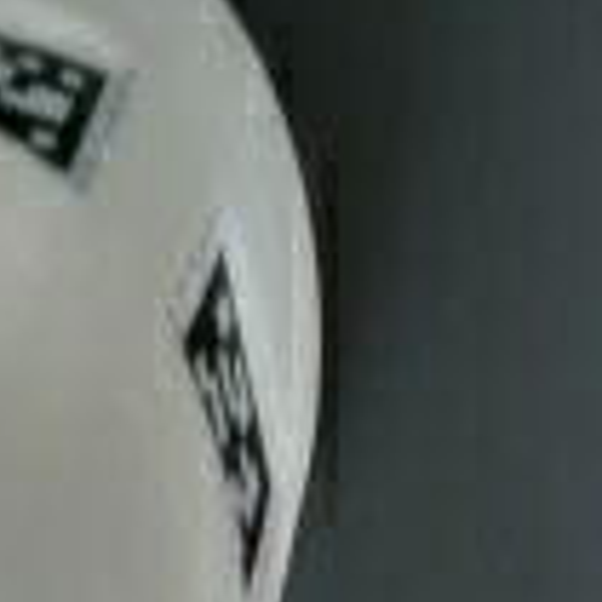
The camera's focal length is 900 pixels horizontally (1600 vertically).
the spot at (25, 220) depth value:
3.5 inches
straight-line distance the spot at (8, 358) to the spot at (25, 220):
0.5 inches
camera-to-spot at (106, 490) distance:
3.2 inches
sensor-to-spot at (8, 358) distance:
3.1 inches
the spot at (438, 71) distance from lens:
6.1 inches
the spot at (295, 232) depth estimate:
5.8 inches
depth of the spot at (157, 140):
4.4 inches
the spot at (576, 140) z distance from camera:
6.2 inches
